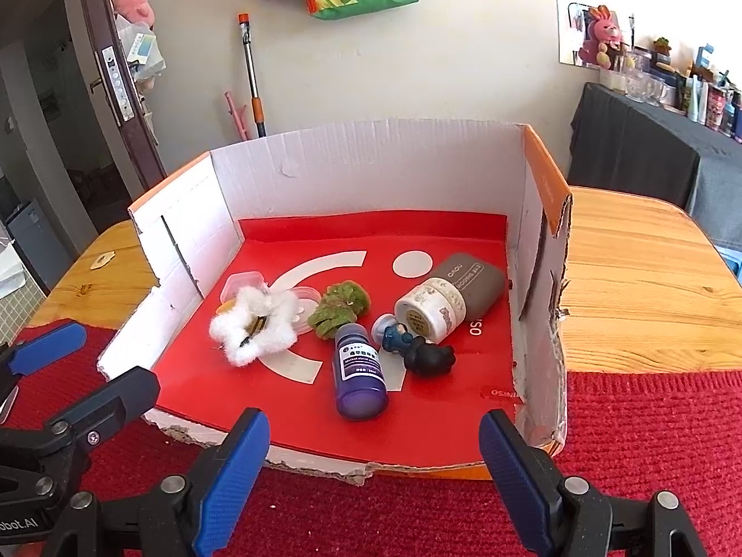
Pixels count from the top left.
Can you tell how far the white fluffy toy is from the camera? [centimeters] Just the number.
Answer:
22.4
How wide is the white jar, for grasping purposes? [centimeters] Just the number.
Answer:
3.9
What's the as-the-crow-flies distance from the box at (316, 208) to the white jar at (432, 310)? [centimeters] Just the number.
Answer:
16.8
